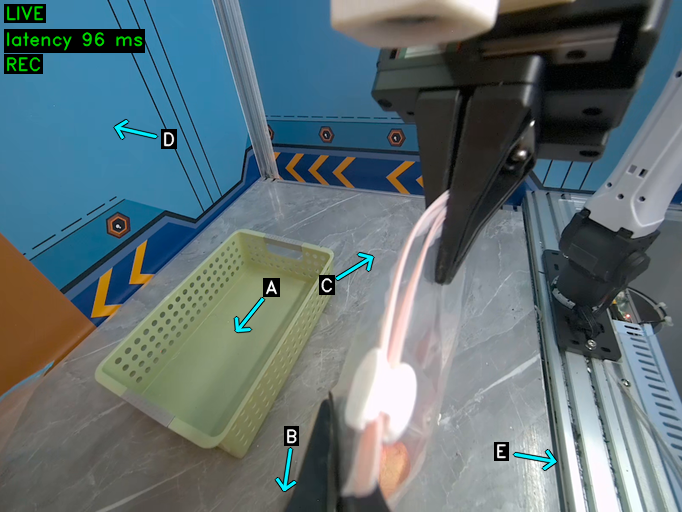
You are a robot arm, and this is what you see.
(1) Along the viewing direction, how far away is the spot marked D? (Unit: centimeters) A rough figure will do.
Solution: approx. 52 cm
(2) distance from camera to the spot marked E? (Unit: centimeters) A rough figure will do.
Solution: approx. 32 cm
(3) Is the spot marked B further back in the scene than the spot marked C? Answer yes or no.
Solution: no
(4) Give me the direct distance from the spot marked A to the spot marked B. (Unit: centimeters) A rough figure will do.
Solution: approx. 23 cm
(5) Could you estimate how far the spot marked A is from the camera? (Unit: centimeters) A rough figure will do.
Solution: approx. 48 cm
